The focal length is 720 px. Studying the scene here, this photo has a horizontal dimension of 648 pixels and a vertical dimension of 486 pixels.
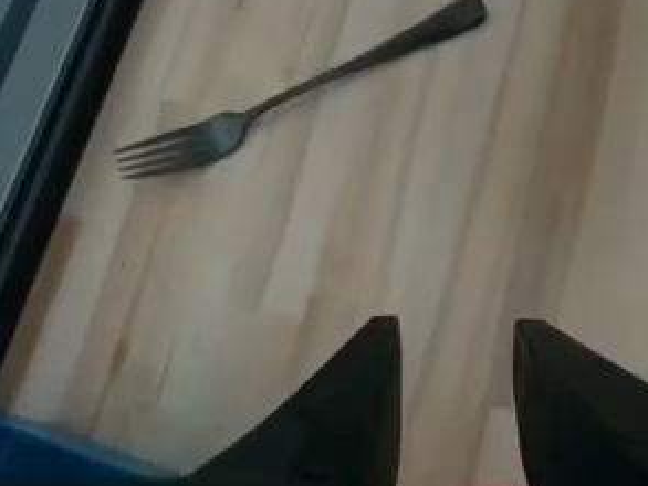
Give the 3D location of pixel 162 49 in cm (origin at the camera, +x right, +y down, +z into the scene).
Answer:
(-9.1, -11.2, 42.5)

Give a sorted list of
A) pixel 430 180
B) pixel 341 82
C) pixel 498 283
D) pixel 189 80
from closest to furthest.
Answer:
1. pixel 498 283
2. pixel 430 180
3. pixel 341 82
4. pixel 189 80

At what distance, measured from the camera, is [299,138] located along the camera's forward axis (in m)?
0.378

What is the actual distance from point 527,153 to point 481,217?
0.127 feet

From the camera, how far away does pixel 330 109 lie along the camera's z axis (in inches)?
14.83

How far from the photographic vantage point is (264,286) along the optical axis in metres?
0.359

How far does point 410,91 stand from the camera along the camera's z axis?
14.36 inches

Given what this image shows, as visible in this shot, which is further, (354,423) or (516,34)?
(516,34)

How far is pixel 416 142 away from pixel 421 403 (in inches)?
5.02

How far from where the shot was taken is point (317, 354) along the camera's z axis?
0.340 m

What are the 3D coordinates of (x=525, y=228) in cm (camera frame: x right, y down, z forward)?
(9.4, -0.7, 32.4)

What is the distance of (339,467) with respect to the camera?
0.205ft

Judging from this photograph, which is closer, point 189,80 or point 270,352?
point 270,352

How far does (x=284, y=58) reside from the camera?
0.396 m

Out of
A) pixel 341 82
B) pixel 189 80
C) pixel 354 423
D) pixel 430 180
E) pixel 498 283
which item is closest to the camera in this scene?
pixel 354 423

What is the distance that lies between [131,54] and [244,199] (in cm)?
12.5

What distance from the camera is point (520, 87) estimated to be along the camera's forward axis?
346 mm

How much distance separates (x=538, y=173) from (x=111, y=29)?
0.259 metres

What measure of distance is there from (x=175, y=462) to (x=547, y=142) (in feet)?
0.761

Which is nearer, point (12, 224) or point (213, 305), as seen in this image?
point (213, 305)

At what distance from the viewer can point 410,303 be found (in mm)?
332

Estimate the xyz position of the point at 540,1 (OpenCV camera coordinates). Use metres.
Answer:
(0.112, -0.125, 0.356)

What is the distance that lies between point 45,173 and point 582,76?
285 millimetres
